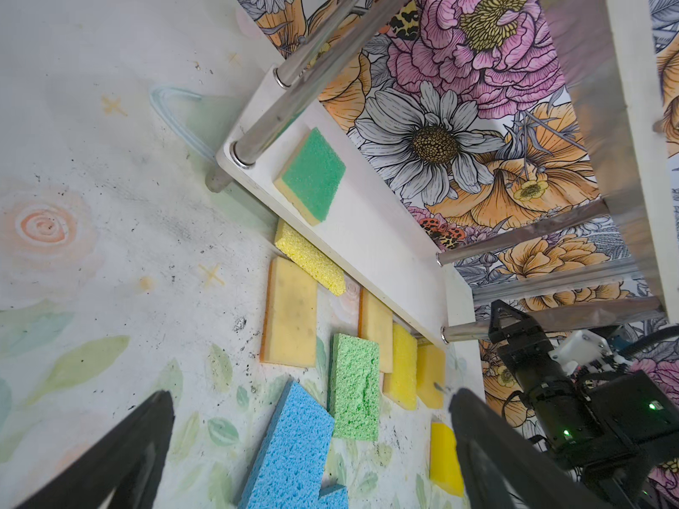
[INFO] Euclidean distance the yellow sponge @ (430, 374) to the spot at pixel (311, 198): 0.409m
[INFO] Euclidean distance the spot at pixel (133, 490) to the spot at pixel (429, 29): 0.632m
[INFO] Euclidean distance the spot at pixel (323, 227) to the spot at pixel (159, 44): 0.288m
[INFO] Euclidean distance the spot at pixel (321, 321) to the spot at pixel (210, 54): 0.387m
